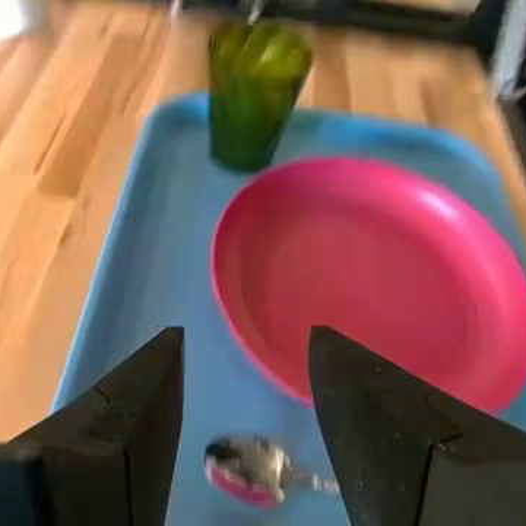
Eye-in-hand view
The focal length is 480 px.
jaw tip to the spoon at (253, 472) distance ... 0.215 m
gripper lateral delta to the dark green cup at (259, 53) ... Right: 0.032 m
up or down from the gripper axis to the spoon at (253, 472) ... Down
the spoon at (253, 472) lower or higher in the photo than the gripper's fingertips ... Lower
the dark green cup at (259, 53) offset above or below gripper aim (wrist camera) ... Up: 0.091 m
